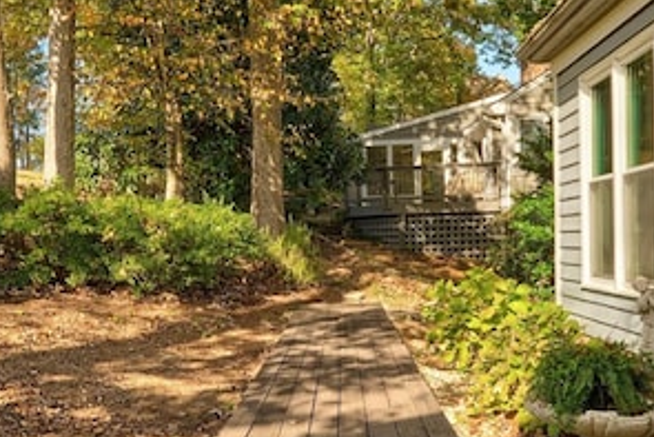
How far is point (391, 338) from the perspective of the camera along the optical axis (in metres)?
7.09

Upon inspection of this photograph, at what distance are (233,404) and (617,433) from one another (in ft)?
8.81

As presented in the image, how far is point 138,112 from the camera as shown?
46.0 ft

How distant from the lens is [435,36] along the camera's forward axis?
16.2 m

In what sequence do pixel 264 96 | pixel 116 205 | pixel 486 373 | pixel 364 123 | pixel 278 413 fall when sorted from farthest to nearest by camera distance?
1. pixel 364 123
2. pixel 264 96
3. pixel 116 205
4. pixel 486 373
5. pixel 278 413

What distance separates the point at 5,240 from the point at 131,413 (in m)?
4.79

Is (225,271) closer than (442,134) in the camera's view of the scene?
Yes

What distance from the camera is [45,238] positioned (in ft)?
28.2

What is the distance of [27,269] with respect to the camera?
334 inches

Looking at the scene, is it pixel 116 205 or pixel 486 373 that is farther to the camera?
pixel 116 205

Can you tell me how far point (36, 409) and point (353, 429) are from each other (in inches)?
80.7

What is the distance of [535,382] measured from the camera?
3470 mm

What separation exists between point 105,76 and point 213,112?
2029mm

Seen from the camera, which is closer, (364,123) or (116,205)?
(116,205)

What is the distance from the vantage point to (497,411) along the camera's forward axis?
4.81m

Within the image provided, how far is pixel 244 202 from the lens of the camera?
15344 mm

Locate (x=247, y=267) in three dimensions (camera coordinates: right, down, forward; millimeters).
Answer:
(-1173, 720, 10656)

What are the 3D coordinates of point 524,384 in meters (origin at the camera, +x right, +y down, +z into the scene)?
(1.30, 1.10, 4.73)

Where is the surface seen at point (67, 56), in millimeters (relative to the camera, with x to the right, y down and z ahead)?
(-3975, -2480, 11169)

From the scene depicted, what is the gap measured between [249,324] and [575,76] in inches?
174

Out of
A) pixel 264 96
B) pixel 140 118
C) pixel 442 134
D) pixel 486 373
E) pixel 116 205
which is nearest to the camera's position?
pixel 486 373

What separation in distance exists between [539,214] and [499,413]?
512 cm

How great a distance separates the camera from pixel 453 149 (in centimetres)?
2200
